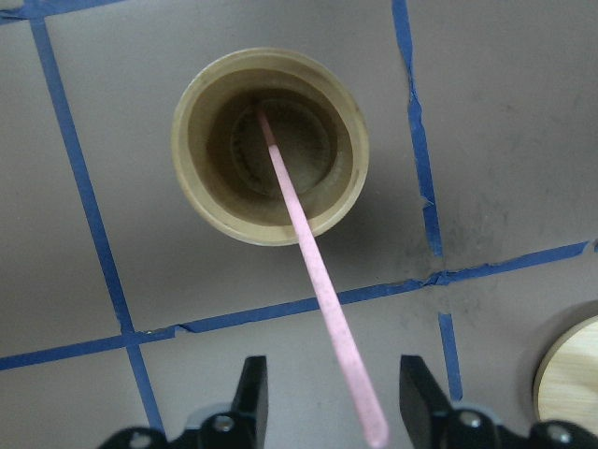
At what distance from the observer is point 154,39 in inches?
11.44

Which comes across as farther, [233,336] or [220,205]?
[233,336]

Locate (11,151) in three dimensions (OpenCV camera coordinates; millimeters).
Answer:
(-206, -50, 302)

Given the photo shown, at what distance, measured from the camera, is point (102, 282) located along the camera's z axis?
0.321 metres

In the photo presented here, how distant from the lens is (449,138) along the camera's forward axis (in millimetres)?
306

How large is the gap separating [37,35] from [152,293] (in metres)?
0.194

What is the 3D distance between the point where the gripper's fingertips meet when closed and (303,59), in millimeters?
127

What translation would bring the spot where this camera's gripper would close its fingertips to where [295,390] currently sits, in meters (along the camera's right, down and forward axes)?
(-0.018, 0.073, 0.181)

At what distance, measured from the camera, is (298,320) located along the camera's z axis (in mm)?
329

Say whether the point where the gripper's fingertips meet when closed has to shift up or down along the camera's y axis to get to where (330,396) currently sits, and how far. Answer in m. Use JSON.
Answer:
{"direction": "down", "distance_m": 0.078}

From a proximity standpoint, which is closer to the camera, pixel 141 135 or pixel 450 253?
pixel 141 135

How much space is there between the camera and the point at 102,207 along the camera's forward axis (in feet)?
1.018

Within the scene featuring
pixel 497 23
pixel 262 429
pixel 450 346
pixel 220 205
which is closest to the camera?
pixel 262 429

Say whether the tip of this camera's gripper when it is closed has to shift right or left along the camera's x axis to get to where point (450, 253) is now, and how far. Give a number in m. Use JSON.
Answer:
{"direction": "right", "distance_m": 0.098}

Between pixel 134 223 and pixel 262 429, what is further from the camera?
pixel 134 223

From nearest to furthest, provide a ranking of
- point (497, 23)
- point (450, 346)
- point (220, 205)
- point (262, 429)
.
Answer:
point (262, 429)
point (220, 205)
point (497, 23)
point (450, 346)

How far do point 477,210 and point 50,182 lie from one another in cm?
30.8

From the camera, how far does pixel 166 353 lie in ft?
1.090

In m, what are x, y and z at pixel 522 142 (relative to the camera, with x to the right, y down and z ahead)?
(0.156, -0.056, 0.308)

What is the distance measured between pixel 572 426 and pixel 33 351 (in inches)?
14.11

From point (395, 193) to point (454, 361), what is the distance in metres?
0.142

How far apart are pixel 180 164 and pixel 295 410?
9.58 inches

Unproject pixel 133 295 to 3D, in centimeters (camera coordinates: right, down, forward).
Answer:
(-12.8, 5.5, 32.3)

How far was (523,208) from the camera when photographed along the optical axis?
12.46 inches

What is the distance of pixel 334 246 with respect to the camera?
1.047 ft

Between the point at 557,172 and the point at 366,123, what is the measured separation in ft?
0.472

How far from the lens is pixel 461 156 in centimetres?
30.9
